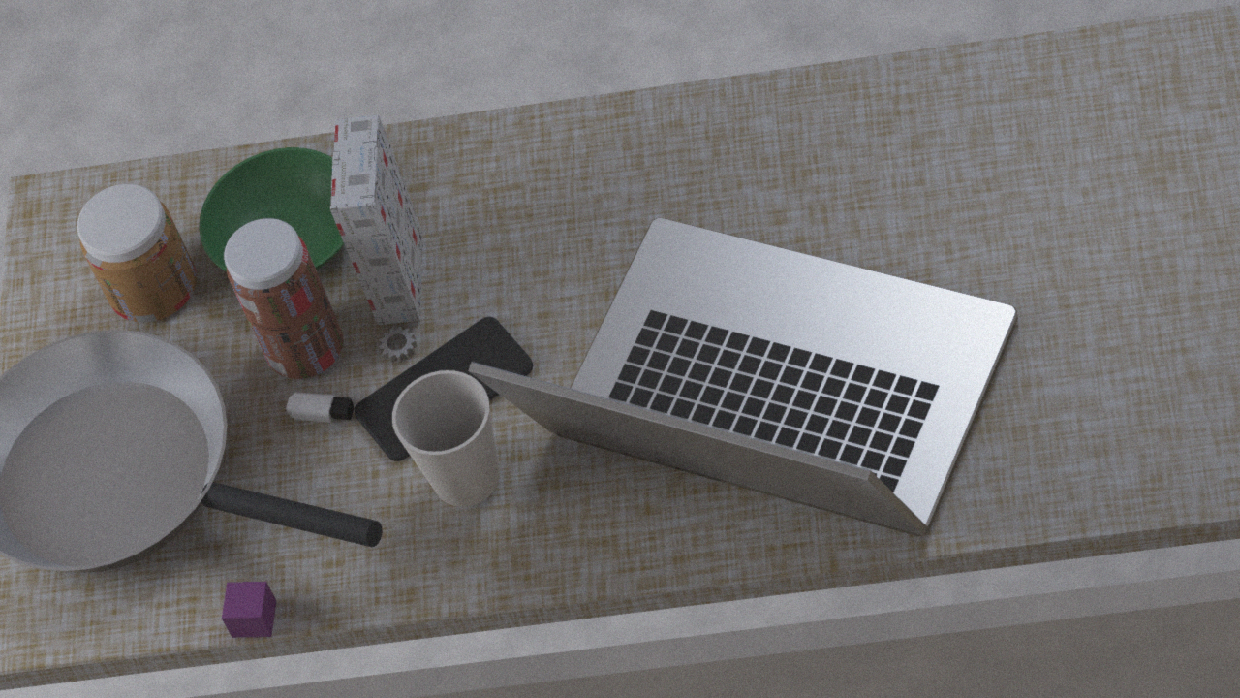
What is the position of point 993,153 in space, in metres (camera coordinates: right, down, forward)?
(0.324, -0.169, 2.999)

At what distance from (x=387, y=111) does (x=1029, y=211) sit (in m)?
1.281

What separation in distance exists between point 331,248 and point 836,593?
0.810 m

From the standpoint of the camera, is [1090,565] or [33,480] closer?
[33,480]

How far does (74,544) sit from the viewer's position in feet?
9.625

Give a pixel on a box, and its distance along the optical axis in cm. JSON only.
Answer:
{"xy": [377, 219], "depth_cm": 288.0}

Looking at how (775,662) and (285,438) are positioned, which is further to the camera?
(285,438)

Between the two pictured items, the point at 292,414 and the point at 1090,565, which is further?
the point at 1090,565

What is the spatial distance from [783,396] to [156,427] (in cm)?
54.6

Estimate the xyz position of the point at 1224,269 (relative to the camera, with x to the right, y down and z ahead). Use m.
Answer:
(0.505, -0.066, 2.893)

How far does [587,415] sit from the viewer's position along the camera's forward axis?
9.003 ft

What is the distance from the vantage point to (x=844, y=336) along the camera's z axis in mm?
2906

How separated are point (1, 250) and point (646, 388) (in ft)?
4.494

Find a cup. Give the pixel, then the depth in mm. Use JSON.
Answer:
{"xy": [449, 435], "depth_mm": 2902}

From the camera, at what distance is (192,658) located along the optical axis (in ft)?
9.425

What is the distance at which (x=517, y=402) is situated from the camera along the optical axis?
2803mm

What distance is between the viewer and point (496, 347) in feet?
9.731

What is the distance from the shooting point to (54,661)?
287.7 centimetres

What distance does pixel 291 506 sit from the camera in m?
2.849
